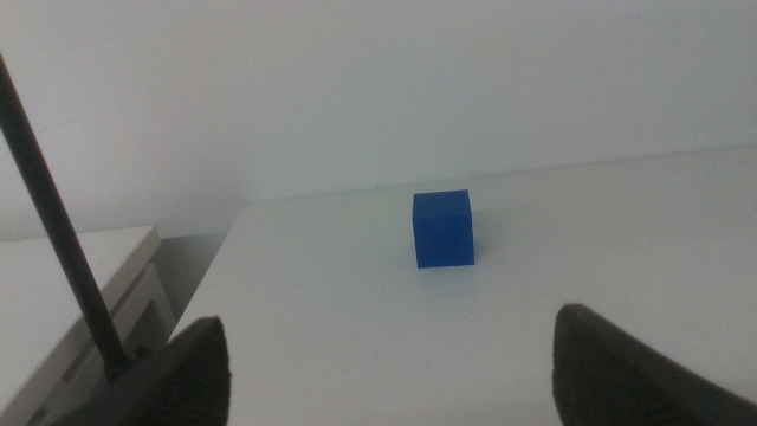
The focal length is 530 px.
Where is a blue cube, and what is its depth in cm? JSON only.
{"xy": [442, 218], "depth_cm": 44.8}
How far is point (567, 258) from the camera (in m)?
0.461
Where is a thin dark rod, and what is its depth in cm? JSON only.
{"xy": [17, 128], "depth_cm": 38.6}
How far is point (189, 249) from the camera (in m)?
0.713
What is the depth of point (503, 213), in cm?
55.4
